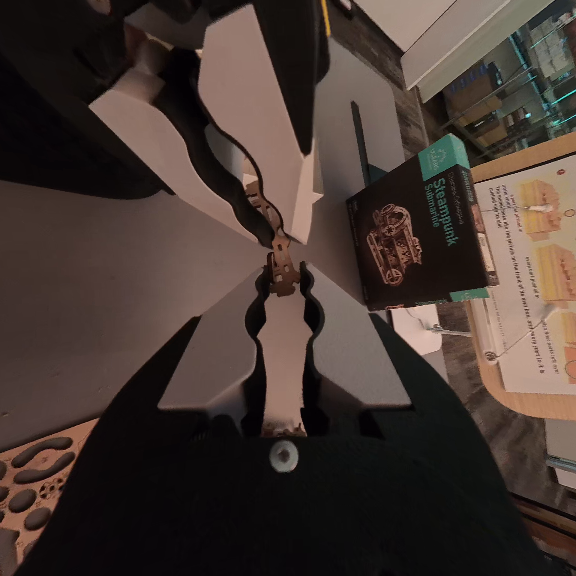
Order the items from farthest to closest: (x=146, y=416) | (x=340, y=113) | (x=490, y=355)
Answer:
1. (x=340, y=113)
2. (x=490, y=355)
3. (x=146, y=416)

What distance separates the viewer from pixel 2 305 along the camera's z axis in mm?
178

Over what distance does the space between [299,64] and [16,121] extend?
0.254m

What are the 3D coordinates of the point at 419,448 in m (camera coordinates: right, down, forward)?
(0.030, 0.036, 0.055)

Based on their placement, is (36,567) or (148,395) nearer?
(36,567)

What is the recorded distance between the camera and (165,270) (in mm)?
244

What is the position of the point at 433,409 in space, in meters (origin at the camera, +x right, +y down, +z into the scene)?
(0.038, 0.031, 0.062)

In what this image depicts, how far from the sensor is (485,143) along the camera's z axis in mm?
3291

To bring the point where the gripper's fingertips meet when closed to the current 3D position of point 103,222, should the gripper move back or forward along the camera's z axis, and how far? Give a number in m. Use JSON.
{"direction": "forward", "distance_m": 0.069}

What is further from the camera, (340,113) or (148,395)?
(340,113)

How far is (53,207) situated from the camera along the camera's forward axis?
20.5 centimetres

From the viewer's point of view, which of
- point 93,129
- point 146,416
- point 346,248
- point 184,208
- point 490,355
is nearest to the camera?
point 146,416

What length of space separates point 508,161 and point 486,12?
3.150 meters

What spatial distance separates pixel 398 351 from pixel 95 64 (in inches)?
4.99

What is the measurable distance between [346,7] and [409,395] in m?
3.183

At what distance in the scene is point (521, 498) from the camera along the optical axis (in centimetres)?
182.2

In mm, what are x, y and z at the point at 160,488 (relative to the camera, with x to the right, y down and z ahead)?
(-24, 38, 46)

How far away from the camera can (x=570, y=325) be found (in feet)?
0.936

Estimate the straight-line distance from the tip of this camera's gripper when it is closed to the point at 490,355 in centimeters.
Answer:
32.7

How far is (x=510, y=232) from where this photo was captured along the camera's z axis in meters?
0.321

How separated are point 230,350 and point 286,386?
0.240 m

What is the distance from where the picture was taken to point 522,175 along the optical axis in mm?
319

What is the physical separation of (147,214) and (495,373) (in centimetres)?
46.4

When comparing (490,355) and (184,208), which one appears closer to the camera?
(184,208)

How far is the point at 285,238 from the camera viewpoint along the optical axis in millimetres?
138

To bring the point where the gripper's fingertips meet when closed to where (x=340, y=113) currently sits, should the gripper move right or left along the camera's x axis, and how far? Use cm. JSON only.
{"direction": "right", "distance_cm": 10.4}

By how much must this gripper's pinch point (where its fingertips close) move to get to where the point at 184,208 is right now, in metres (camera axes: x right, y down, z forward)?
(-0.113, -0.074, 0.113)
